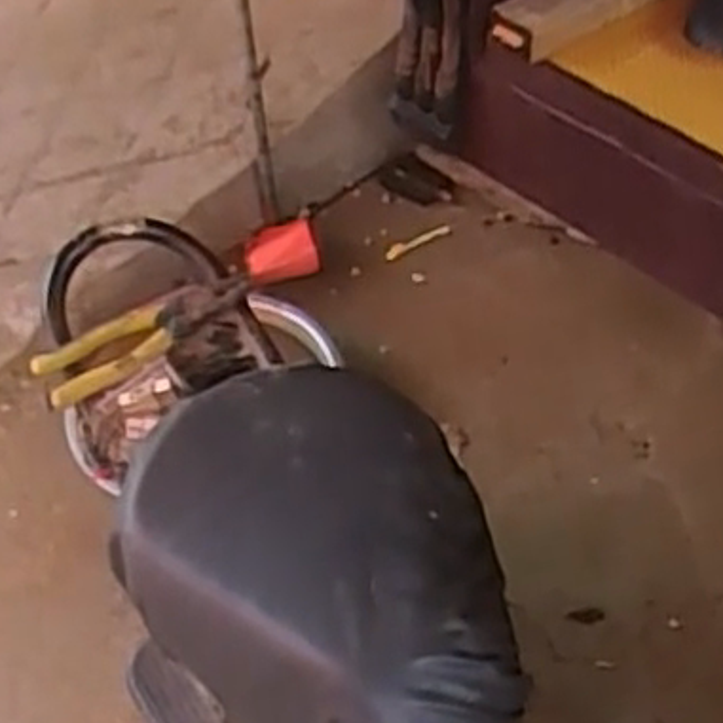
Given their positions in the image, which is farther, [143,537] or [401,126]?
[401,126]

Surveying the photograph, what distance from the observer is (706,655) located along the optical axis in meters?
1.463

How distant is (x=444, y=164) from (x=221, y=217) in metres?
0.396

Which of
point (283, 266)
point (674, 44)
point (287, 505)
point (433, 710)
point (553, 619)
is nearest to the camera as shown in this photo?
point (433, 710)

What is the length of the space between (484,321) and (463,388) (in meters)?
0.150

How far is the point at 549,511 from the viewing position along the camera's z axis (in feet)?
5.409

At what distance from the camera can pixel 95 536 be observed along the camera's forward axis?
5.669ft

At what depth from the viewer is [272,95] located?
84.60 inches

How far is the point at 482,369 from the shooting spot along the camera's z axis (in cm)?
183.0

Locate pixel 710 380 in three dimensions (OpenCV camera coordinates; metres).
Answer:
(0.530, 0.025, 1.757)

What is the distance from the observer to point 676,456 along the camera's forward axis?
1.692 metres

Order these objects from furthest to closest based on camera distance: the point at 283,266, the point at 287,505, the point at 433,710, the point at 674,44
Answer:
the point at 283,266
the point at 674,44
the point at 287,505
the point at 433,710

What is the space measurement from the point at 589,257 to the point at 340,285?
0.410 meters

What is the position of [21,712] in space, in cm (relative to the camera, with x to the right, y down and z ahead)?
(-43.6, 45.3, 153.6)

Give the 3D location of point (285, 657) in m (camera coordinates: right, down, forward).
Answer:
(-0.047, 0.181, 0.718)

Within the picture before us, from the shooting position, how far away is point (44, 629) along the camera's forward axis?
162.6 cm

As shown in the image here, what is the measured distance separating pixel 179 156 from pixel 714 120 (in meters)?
0.899

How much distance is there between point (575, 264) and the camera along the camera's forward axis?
195.1cm

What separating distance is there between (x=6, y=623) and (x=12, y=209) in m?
0.787

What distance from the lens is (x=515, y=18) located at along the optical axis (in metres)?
1.740

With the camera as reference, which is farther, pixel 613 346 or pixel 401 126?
pixel 401 126

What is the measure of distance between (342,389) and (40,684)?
93.2 centimetres

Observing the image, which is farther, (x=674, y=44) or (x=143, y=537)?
(x=674, y=44)
